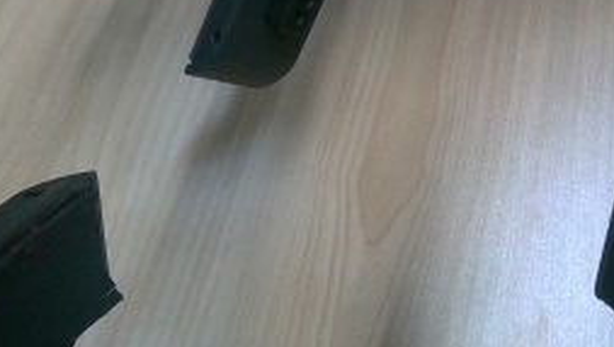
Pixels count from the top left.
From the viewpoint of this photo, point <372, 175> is eight inches away.
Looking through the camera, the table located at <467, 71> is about eight inches away.
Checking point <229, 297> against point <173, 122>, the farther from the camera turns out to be point <173, 122>.
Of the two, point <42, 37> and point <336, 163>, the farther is point <42, 37>.
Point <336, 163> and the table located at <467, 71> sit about three inches from each other.
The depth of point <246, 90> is nine inches.
